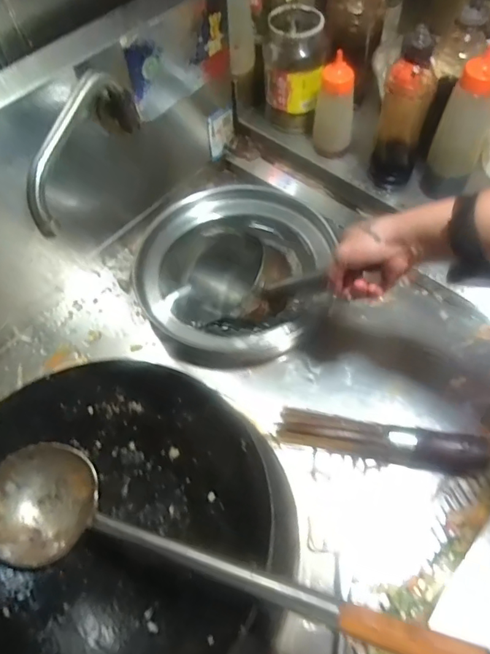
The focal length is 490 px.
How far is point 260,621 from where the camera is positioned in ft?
1.658

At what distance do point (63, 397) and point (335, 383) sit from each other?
1.185 feet

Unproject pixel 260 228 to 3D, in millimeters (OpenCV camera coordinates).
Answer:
(29, -164, 835)

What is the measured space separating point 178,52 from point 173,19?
0.056 m

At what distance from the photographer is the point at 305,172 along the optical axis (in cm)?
86.5

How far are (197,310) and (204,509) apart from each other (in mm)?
298

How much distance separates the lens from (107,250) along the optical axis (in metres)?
0.866

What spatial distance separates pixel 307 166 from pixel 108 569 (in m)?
0.677

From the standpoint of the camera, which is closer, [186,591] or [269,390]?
[186,591]

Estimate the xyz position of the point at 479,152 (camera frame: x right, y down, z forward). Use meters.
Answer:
(0.371, -0.274, 0.752)

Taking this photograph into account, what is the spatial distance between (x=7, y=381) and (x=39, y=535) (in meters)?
0.259

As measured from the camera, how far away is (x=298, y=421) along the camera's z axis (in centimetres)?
63.4

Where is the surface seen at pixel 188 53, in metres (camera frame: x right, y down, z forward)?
(-0.078, -0.391, 0.728)

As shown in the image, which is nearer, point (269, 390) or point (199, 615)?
point (199, 615)

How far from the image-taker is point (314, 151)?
32.91 inches

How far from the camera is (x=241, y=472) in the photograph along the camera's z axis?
1.819 feet

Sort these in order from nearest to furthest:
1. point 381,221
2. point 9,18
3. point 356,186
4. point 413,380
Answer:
point 381,221, point 9,18, point 413,380, point 356,186

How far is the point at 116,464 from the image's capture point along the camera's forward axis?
61.8cm

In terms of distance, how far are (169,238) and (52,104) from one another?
316 millimetres

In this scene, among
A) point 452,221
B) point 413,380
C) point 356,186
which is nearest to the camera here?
point 452,221

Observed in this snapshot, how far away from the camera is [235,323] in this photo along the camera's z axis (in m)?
0.735

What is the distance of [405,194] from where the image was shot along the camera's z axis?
76.6 centimetres

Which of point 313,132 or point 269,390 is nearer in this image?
point 269,390
